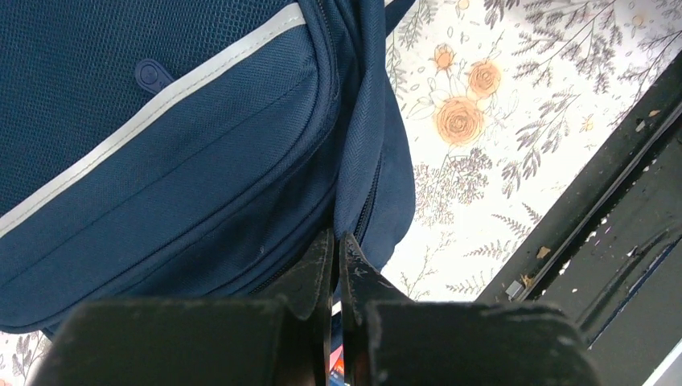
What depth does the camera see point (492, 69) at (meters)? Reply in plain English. Along the camera's viewing axis, point (492, 69) is 0.288m out.
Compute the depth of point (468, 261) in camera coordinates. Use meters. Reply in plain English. Point (468, 261) lies at roughly 0.294m from the camera.
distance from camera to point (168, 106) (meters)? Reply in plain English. Point (168, 106) is at a depth of 0.132m.
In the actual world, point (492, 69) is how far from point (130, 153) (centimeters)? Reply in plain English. The distance separating point (492, 69) and point (130, 153) is roughly 27.4cm.
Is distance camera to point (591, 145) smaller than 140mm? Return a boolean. False
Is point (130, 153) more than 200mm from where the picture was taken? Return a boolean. False
